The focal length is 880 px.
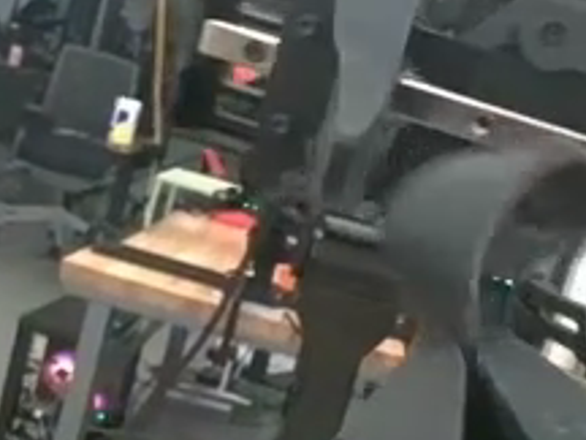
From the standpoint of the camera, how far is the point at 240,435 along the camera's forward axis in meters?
2.804

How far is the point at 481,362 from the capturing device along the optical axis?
0.308 ft

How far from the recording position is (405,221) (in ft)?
0.402

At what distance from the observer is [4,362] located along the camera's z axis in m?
3.367

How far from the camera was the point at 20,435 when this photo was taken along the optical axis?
2522 millimetres

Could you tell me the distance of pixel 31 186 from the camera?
497.7cm

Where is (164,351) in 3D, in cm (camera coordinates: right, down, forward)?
(-42.4, 44.5, 304.8)

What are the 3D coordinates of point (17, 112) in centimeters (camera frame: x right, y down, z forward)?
(-146.0, -57.7, 490.9)

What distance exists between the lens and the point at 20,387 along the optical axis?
2.518 metres

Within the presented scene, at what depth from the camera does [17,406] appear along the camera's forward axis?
2.521 m

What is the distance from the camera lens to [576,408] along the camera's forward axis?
3.12 inches

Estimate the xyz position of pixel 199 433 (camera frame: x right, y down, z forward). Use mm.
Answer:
(-274, 646, 2719)

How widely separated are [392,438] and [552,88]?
6.22 inches

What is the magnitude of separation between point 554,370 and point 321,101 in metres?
0.127
